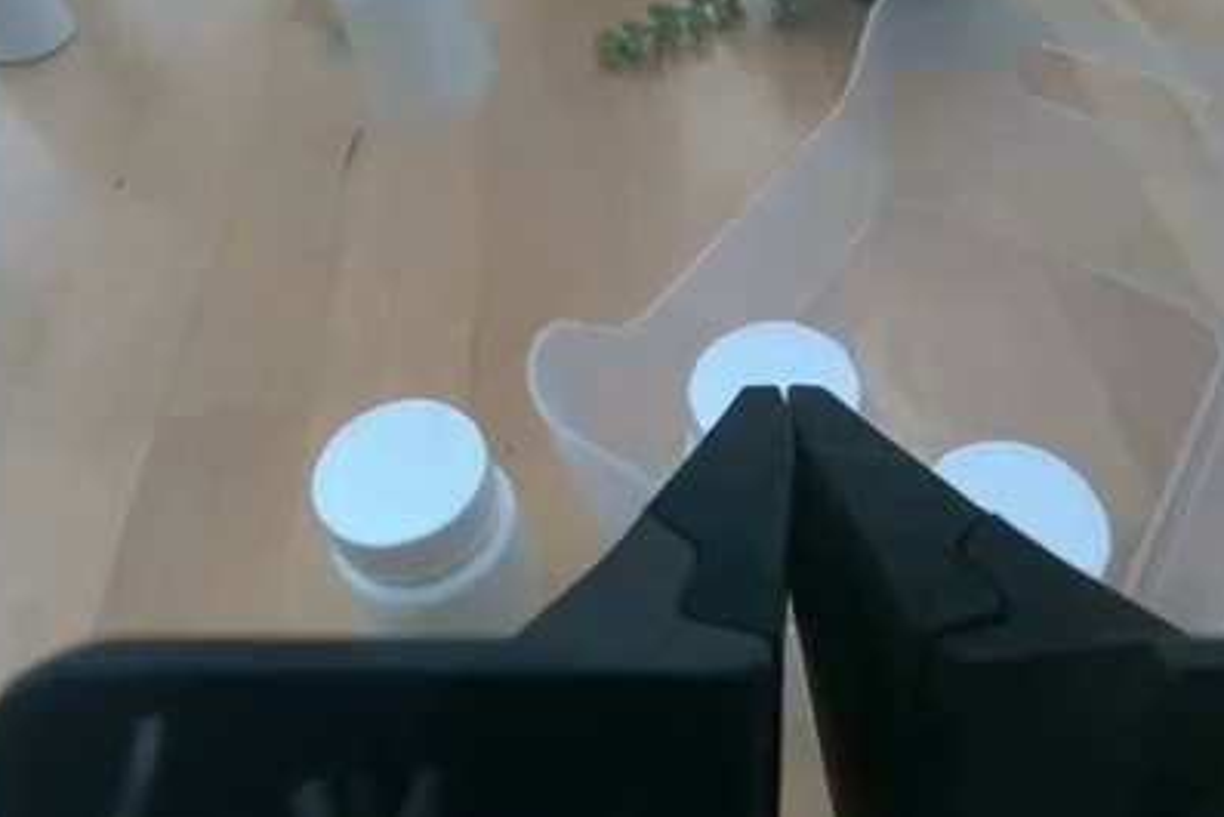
[INFO] the cap at 405,485 width estimate: 35 millimeters
[INFO] distance from camera to the cap at 405,485: 203 millimeters
